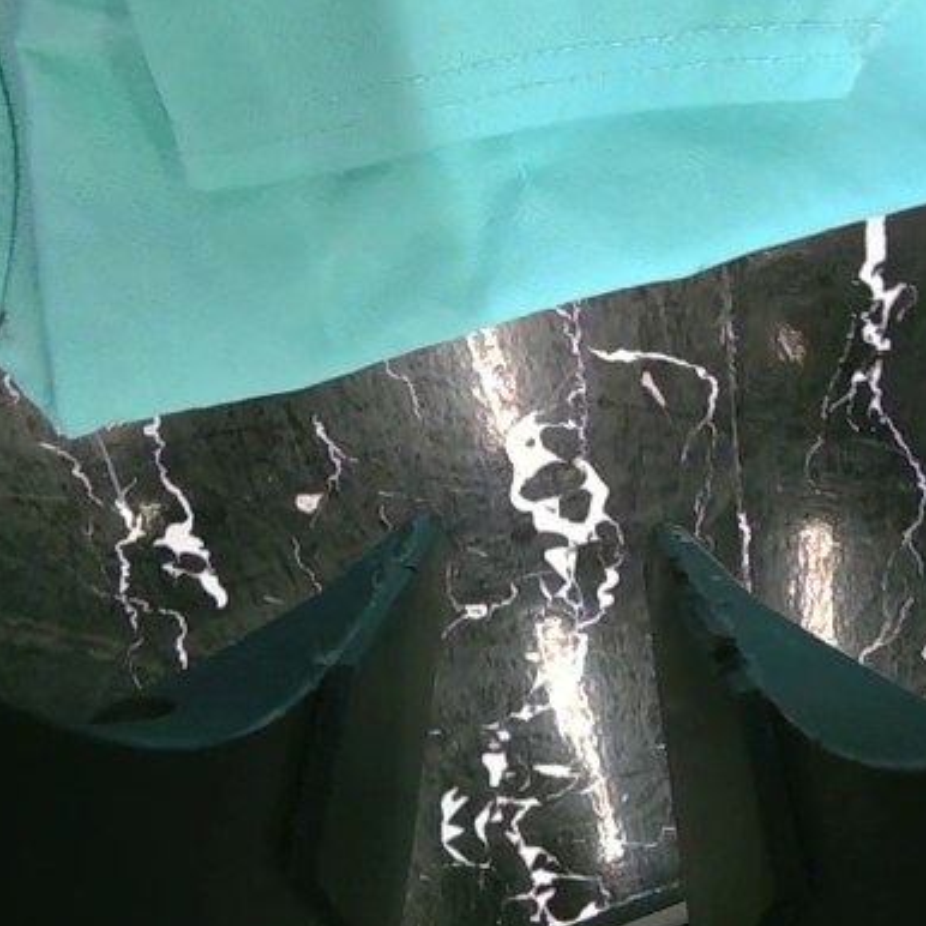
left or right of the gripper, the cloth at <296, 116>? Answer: Left
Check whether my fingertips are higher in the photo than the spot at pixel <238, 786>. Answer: Yes
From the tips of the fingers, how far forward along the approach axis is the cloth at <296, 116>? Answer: About 3.0 in
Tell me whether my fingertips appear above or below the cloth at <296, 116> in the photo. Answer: Below
